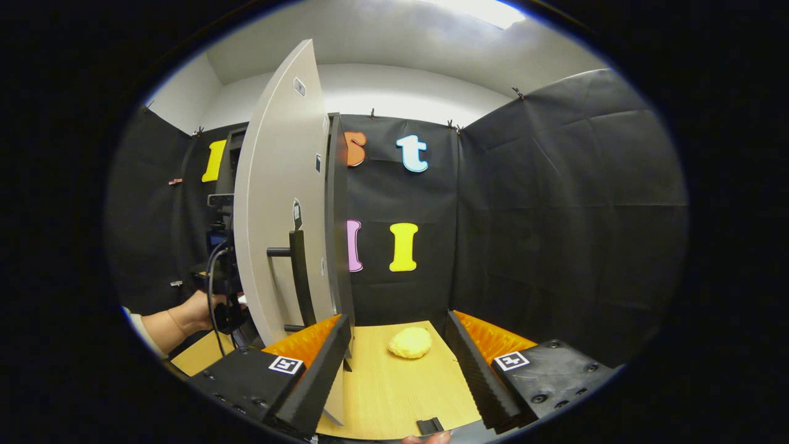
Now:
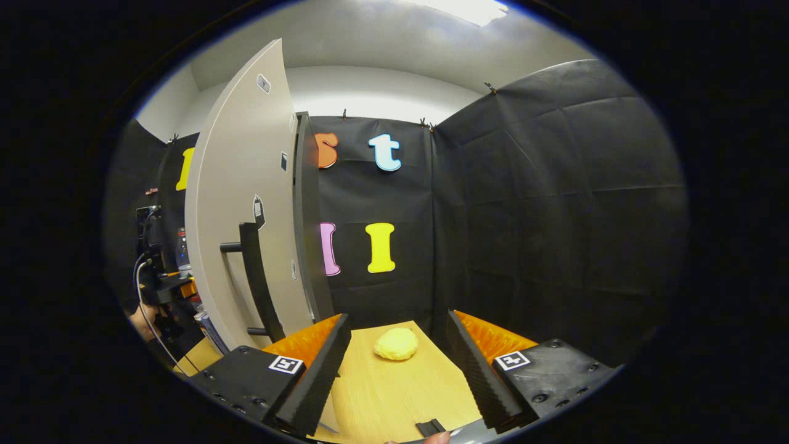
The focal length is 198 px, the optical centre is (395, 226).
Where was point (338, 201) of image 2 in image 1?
[364, 199]
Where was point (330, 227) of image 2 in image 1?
[356, 224]
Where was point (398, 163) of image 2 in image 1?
[425, 164]
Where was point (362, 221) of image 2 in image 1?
[387, 220]
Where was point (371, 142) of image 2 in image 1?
[399, 142]
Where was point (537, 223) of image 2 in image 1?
[558, 233]
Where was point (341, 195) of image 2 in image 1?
[367, 194]
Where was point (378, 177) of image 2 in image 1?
[405, 178]
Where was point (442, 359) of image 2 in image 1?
[453, 360]
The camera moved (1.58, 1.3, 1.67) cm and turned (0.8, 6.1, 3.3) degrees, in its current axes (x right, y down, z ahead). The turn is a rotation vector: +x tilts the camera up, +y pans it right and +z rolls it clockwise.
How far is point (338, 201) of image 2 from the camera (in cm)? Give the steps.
Match in image 1: (364, 199)
Lens distortion: small
With the camera's turn undone = (364, 199) rotated by (-0.8, -6.1, -3.3) degrees = (341, 204)
Parallax in x = 341 − 338 = 3 px, too small to triangulate
Depth by eye ≈ 89.9 cm
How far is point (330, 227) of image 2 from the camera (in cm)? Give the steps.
Match in image 1: (356, 224)
Lens distortion: small
With the camera's turn undone = (356, 224) rotated by (-0.8, -6.1, -3.3) degrees = (334, 230)
Parallax in x = 334 − 330 = 4 px, too small to triangulate
Depth by eye ≈ 88.6 cm
